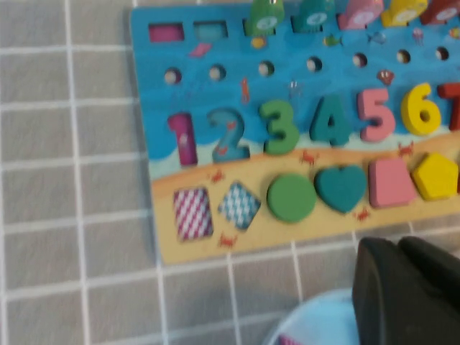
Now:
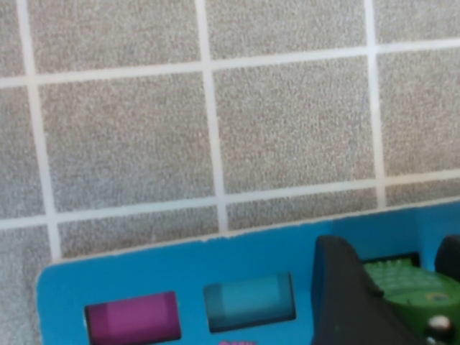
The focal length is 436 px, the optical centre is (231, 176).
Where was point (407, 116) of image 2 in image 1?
out of view
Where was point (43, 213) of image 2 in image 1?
out of view
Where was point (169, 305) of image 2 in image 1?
[177, 32]
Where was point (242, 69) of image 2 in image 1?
out of view
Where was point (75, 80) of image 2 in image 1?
out of view
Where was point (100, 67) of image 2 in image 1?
out of view
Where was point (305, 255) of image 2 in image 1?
[230, 18]
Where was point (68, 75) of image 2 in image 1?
out of view
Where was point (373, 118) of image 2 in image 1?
out of view
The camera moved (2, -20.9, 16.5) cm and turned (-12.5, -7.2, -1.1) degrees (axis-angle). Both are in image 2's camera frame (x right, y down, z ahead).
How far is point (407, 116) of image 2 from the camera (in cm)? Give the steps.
Match in image 1: out of view, so can't triangulate
Depth ≈ 13.2 cm
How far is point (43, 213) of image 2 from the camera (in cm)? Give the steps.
Match in image 1: out of view, so can't triangulate
Depth ≈ 12.7 cm
